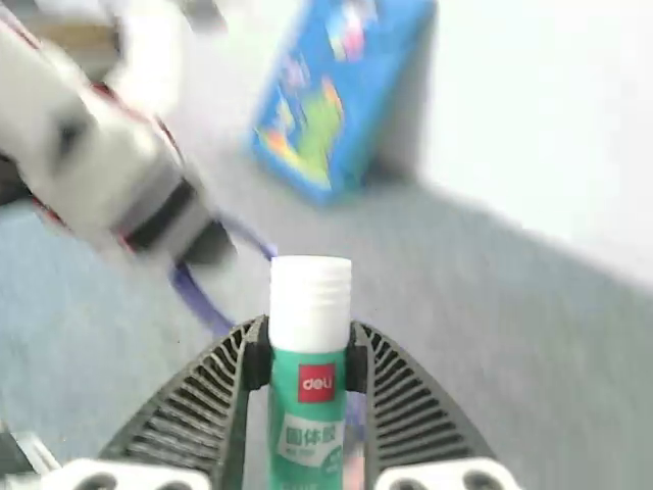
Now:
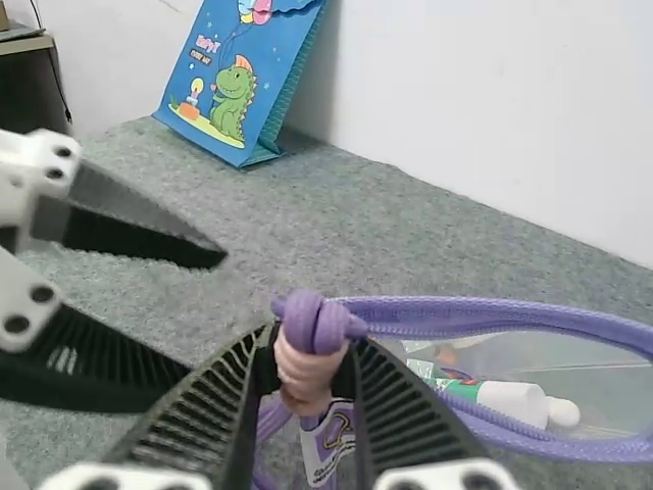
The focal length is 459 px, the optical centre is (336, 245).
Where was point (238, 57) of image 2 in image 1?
[326, 86]
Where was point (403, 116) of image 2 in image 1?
[496, 153]
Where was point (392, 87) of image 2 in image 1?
[486, 121]
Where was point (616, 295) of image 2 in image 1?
out of view
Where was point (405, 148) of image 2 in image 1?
[496, 186]
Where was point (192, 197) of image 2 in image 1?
[272, 229]
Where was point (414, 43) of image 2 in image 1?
[515, 77]
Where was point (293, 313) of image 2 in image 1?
moved
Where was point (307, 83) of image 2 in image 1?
[394, 112]
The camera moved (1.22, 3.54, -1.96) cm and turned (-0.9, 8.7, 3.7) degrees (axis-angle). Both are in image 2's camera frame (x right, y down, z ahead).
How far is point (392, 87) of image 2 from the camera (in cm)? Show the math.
Match in image 1: (486, 121)
Lens distortion: small
Without the rotation = (486, 121) rotated by (0.9, -8.7, -3.7) degrees = (404, 111)
Shift in y = 111 - 87 = 24 px
Pixels from centre = 111 - 245 = -134 px
Depth = (focal length * move down - pixels from centre * move ahead) / shift = (459 * 3.54 - (-134) * (-1.96)) / 24 = (1624.86 - 262.64) / 24 = 1362.22 / 24 = 56.8 cm
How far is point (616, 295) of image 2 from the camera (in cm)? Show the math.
Match in image 1: out of view, so can't triangulate
Estimated depth ≈ 42.7 cm
